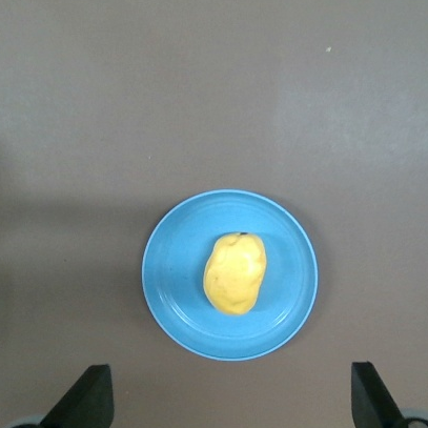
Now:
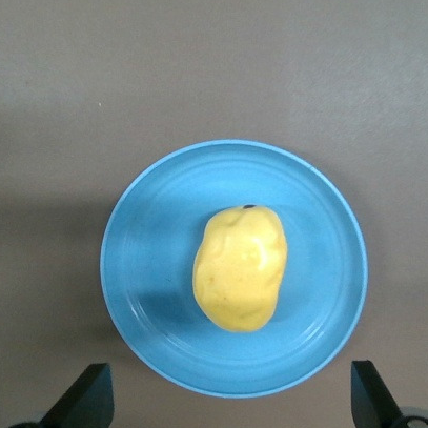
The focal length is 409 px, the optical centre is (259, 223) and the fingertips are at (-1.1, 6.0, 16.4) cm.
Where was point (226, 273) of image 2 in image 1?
[225, 275]
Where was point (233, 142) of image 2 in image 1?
[236, 191]
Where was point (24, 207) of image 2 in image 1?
[91, 221]
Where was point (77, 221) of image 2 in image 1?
[126, 234]
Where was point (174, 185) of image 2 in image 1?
[194, 215]
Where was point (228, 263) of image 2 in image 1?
[228, 269]
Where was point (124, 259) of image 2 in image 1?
[158, 262]
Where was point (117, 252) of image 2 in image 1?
[153, 258]
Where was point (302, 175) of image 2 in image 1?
[280, 215]
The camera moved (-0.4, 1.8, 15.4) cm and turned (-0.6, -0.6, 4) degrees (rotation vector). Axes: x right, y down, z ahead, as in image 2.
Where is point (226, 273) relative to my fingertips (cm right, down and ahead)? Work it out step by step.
Match in image 1: (225, 275)
Lens distortion: small
With the camera's turn undone = (225, 275) rotated by (0.6, 0.6, -4) degrees = (233, 273)
Parallax in x = 233 − 226 = 7 px, too small to triangulate
Depth by eye ≈ 27.0 cm
Right of the camera = (x − centre x) × depth / focal length = (226 − 259) × 27.0 / 409 = -2.2 cm
Down from the camera = (y − centre y) × depth / focal length = (273 − 223) × 27.0 / 409 = 3.3 cm
From the fingertips = (right, down, depth) − fingertips = (-2.2, 3.3, 27.0) − (-1.1, 6.0, 16.4) = (-1.1, -2.7, 10.6) cm
If I closed now, would that point be between the fingertips? no
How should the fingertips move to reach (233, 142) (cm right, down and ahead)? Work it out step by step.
Match in image 1: (236, 191)
Lens distortion: small
With the camera's turn undone = (236, 191) rotated by (0.6, 0.6, -4) degrees = (238, 188)
Parallax in y = 188 − 142 = 46 px
Pixels from centre = 188 − 223 = -35 px
Depth = (focal length × move down − pixels from centre × move ahead) / parallax = (409 × 1.8 − (-35) × 15.4) / 46 = (736.2 − (-539)) / 46 = 1275.2 / 46 = 27.7 cm
Right of the camera = (x − centre x) × depth / focal length = (233 − 259) × 27.7 / 409 = -1.8 cm
Down from the camera = (y − centre y) × depth / focal length = (142 − 223) × 27.7 / 409 = -5.5 cm
From the fingertips = (right, down, depth) − fingertips = (-1.8, -5.5, 27.7) − (-1.1, 6.0, 16.4) = (-0.7, -11.5, 11.3) cm
If I closed now, would that point be between the fingertips? no
